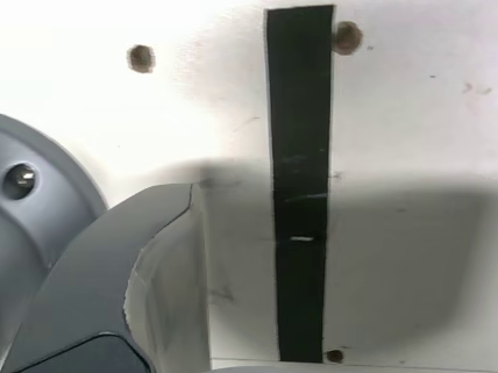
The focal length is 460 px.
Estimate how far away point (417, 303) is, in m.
0.182
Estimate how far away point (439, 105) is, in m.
0.140
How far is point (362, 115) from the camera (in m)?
0.146
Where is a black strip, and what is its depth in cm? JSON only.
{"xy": [299, 31], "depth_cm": 13.6}
